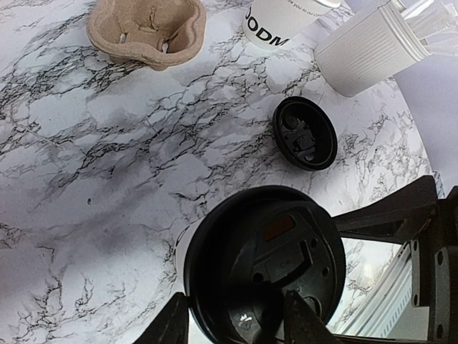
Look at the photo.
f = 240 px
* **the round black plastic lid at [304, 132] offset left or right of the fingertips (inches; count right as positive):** 3.3
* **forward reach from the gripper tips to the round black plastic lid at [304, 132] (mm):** 216
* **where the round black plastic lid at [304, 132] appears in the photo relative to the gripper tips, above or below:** above
